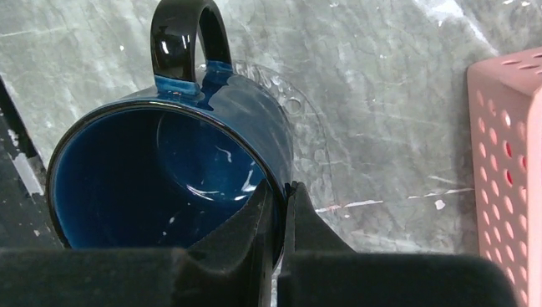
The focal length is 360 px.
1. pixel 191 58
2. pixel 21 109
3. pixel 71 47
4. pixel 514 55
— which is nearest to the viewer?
pixel 191 58

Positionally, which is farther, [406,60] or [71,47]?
[71,47]

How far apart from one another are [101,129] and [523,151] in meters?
0.162

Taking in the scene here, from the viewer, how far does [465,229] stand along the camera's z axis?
0.236m

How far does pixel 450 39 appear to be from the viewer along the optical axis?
188 mm

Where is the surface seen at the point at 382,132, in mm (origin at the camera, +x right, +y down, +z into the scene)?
(67, -13, 215)

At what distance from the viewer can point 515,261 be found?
0.163 metres

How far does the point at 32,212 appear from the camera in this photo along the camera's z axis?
0.268 m

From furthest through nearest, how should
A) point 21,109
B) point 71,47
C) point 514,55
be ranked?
point 21,109 > point 71,47 > point 514,55

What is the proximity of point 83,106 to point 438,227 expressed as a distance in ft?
0.794

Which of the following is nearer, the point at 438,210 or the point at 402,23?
the point at 402,23

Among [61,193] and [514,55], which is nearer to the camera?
[61,193]

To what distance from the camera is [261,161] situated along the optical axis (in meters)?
0.123

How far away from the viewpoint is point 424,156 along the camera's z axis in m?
0.218

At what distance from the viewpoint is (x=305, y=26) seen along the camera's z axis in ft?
0.640

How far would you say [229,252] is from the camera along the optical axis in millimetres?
79

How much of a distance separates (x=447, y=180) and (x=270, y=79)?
12.8cm

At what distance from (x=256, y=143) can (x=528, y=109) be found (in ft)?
0.317

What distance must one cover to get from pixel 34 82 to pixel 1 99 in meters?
0.028

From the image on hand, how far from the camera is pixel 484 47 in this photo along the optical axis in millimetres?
188

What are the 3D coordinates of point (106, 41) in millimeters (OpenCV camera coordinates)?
(-94, -64, 212)

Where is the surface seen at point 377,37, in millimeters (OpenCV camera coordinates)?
(58, -64, 193)

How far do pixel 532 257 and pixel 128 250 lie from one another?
0.546 ft
